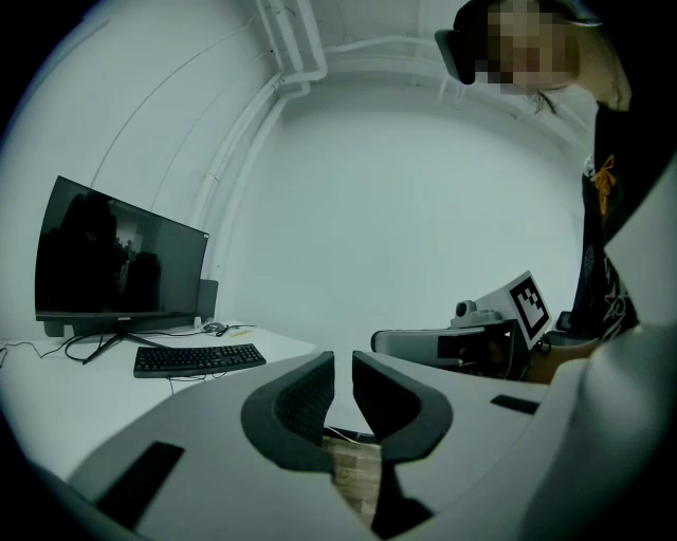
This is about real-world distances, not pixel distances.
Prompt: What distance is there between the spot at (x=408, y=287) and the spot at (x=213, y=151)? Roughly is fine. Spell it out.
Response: One hundred thirty-eight centimetres

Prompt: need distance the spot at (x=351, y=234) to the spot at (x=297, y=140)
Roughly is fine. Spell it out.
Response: One hundred six centimetres

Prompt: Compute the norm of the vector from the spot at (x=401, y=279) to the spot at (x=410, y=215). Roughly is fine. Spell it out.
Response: Thirty-nine centimetres

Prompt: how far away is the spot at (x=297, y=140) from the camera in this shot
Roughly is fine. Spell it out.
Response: One hundred fourteen centimetres

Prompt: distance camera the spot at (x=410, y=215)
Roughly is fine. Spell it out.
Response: Eighty-seven centimetres

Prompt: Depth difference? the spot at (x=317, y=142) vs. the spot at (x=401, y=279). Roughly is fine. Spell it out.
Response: Twenty-four centimetres

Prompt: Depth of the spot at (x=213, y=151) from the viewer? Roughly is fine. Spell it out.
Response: Sixty-five centimetres

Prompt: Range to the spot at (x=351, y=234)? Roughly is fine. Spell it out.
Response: Ninety-two centimetres

